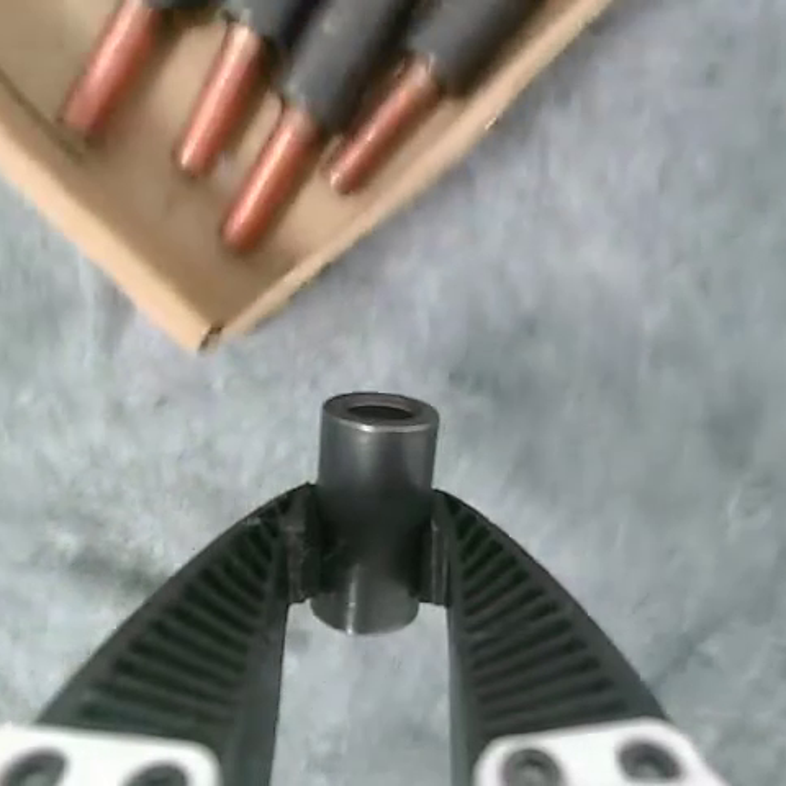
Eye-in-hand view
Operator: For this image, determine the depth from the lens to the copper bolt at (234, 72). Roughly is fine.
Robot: roughly 16 centimeters
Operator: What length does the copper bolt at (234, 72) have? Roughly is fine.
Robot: roughly 3 centimeters
